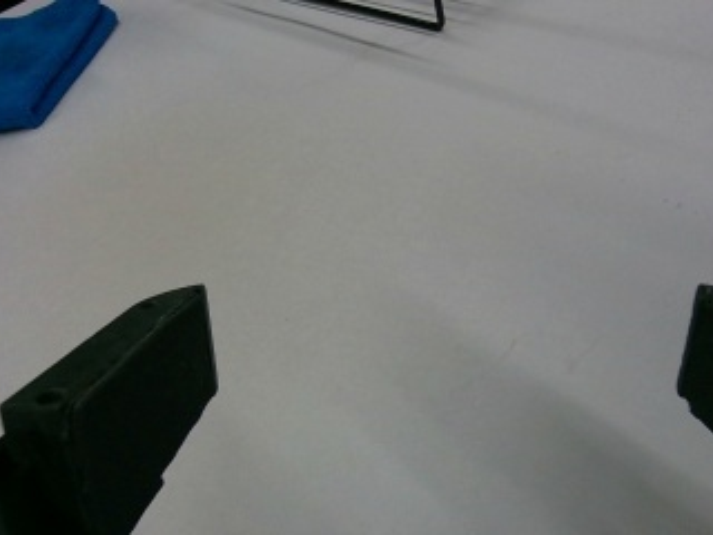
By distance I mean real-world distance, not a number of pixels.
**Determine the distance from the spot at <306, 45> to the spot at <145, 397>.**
285 mm

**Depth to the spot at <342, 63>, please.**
284 mm

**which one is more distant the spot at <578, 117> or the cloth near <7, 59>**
The cloth near <7, 59>

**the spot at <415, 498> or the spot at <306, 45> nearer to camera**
The spot at <415, 498>

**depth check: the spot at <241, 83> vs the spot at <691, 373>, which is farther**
The spot at <241, 83>

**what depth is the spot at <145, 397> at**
73 mm

